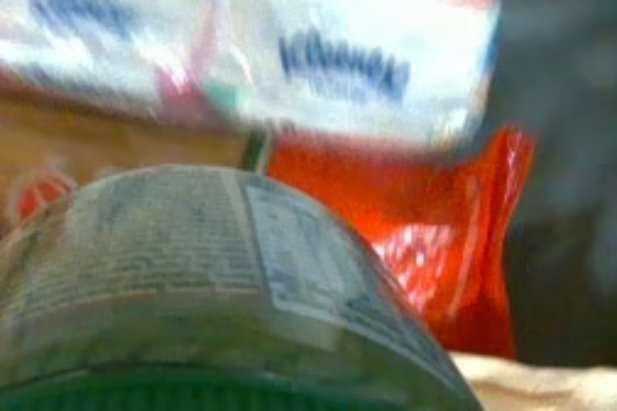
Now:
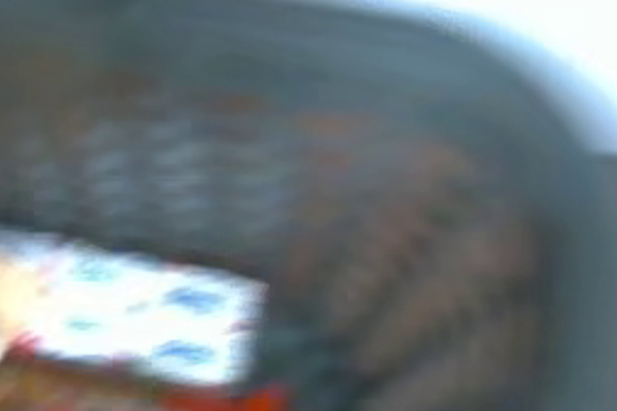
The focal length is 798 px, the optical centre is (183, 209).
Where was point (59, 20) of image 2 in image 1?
out of view
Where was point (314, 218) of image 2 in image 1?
out of view
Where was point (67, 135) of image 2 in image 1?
out of view
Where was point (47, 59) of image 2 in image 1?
out of view
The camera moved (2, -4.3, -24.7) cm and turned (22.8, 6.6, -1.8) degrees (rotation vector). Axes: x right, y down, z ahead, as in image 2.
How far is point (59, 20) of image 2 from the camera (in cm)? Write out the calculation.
Match in image 1: out of view, so can't triangulate
Depth by eye ≈ 27.6 cm
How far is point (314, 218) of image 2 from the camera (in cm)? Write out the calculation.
Match in image 1: out of view, so can't triangulate
Depth by eye ≈ 33.2 cm
